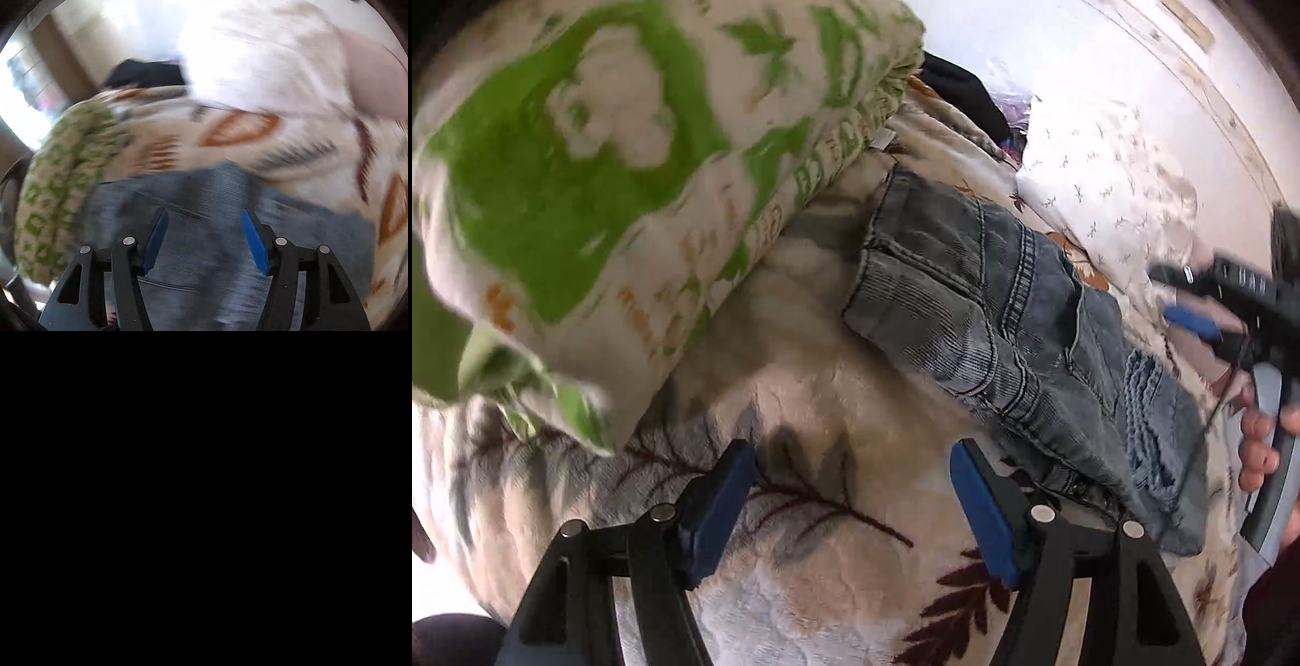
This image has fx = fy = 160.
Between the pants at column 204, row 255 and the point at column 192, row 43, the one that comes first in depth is the pants at column 204, row 255.
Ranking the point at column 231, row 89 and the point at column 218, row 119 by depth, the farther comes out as the point at column 218, row 119.
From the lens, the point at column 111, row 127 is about 13.3 inches away.
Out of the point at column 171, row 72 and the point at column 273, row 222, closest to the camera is the point at column 273, row 222.
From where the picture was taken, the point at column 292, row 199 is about 6.9 inches away.
